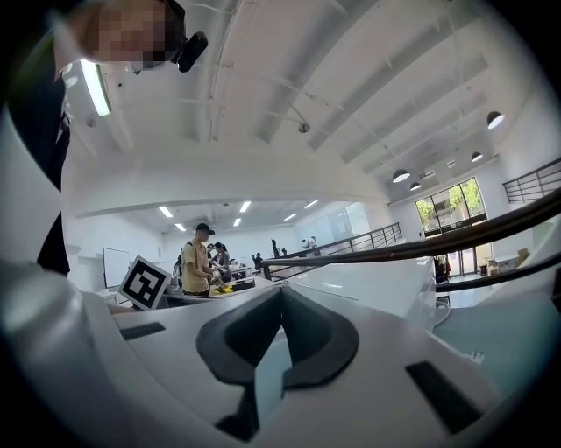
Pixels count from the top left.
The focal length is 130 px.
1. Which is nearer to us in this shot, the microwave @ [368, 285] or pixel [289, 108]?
microwave @ [368, 285]
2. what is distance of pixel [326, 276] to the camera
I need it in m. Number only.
0.44
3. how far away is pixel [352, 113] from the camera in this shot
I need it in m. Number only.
2.35
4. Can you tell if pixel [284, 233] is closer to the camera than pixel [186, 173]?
No.
